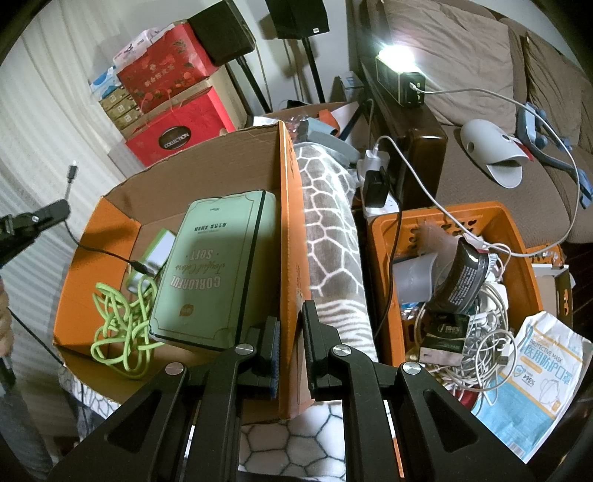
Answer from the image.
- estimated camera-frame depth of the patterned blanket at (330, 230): 232 millimeters.
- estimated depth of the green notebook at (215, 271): 142 millimeters.
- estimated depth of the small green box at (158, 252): 252 millimeters.
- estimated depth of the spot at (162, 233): 262 millimeters.
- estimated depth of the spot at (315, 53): 714 millimeters.
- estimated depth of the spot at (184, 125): 542 millimeters.
